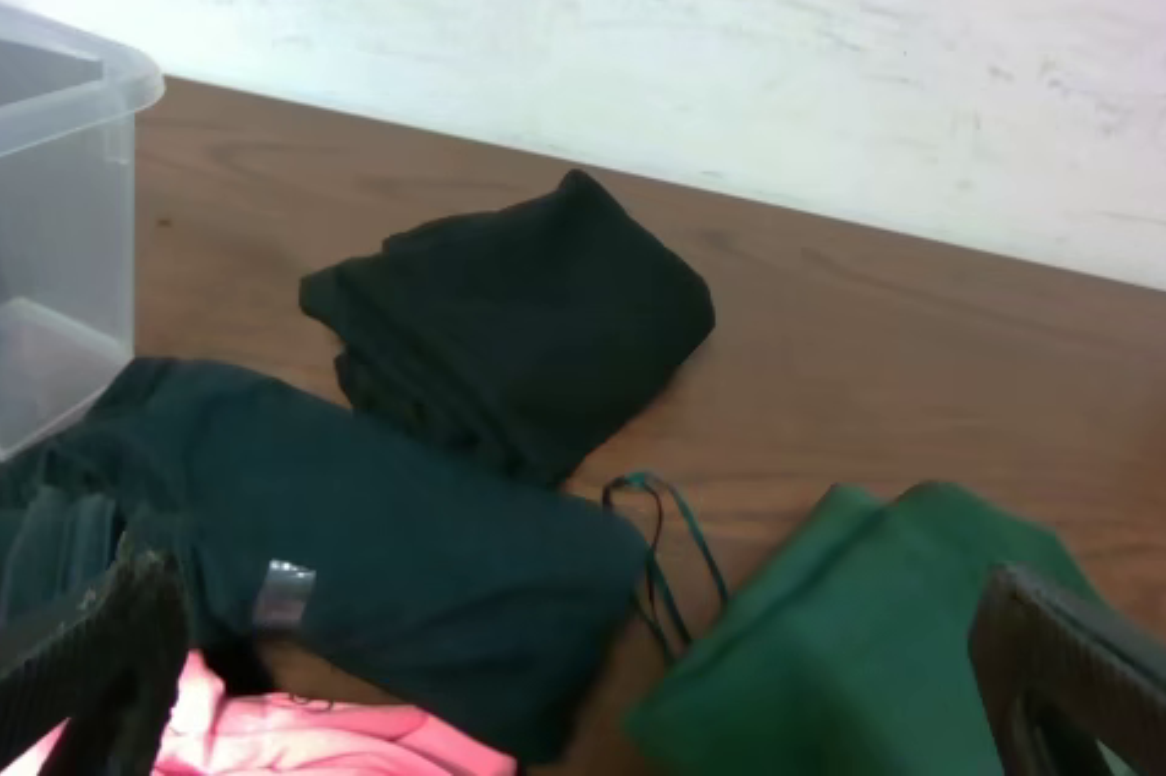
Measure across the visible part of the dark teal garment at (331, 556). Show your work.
Actual size ≈ 21.0 cm
Edge pixels: (4, 464), (614, 637)
Size in pixels = sqrt((614 - 4)^2 + (637 - 464)^2) = 634 px
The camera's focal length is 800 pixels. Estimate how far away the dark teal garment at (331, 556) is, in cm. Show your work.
Distance = focal length * actual size / size in pixels = 800 * 21.0 / 634 = 26.5 cm
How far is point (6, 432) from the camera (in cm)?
27.8
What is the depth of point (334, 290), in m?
0.34
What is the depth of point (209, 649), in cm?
22.3
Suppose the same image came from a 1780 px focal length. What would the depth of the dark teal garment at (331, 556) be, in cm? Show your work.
Distance = focal length * actual size / size in pixels = 1780 * 21.0 / 634 = 59.0 cm
